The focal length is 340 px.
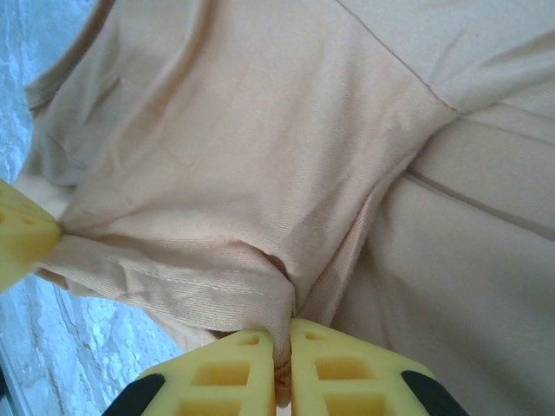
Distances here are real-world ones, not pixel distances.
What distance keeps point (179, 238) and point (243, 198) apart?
0.086 ft

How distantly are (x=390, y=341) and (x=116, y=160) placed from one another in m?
0.130

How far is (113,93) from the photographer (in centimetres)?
16.8

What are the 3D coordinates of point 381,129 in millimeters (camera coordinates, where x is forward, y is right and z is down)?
(92, 28, -21)

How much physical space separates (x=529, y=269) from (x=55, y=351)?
0.782ft

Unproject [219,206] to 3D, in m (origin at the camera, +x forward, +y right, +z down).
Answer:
(0.114, -0.020, -0.001)

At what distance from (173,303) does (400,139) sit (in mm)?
81

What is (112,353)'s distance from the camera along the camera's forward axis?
0.563 ft

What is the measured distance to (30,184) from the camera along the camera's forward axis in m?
0.198

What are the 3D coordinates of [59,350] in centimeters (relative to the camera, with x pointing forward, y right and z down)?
(19.7, -12.9, 8.4)

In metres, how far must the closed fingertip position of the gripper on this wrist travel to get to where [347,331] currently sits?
0.024

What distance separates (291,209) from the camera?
0.098 metres

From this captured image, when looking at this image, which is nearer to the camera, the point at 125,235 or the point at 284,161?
the point at 284,161

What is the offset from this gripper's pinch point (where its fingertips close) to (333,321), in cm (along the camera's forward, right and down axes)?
(1.5, 1.6, 0.1)

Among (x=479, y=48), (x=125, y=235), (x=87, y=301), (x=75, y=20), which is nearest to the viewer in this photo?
(x=479, y=48)

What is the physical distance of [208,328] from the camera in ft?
0.315

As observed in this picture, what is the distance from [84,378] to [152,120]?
0.146m

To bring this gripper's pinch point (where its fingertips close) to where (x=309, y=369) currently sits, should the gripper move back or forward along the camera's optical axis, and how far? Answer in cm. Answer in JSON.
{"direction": "back", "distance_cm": 2.8}

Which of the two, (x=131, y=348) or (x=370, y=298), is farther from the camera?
(x=131, y=348)

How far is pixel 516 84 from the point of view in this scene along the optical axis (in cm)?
8.3

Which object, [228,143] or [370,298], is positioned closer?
[370,298]

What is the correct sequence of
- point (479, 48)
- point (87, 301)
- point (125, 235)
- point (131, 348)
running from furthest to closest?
1. point (87, 301)
2. point (131, 348)
3. point (125, 235)
4. point (479, 48)

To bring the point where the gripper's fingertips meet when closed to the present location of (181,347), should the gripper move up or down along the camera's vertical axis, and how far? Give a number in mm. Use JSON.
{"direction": "down", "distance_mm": 24}

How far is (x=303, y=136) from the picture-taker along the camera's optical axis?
103 mm

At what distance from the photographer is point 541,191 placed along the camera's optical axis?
8.4 cm

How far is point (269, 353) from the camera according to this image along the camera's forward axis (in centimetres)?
7.2

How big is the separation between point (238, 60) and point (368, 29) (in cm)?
4.8
